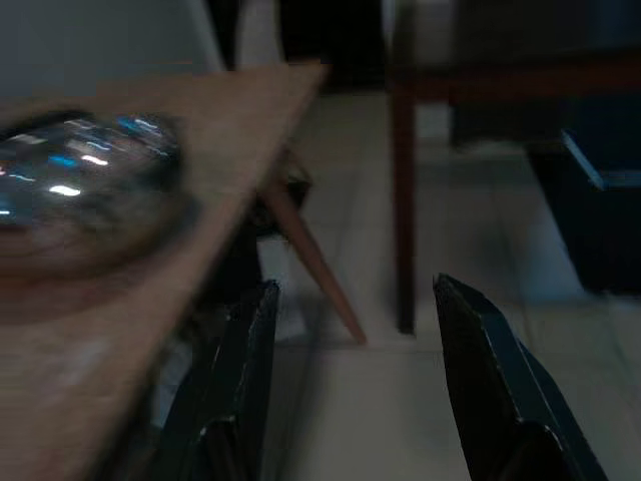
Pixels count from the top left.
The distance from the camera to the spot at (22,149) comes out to 13.0 inches.
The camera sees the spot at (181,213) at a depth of 13.9 inches.
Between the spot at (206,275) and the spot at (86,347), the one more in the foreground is the spot at (86,347).
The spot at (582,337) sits 36.2 inches from the camera.
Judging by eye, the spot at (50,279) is 11.5 inches from the camera.
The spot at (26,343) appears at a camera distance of 10.2 inches.
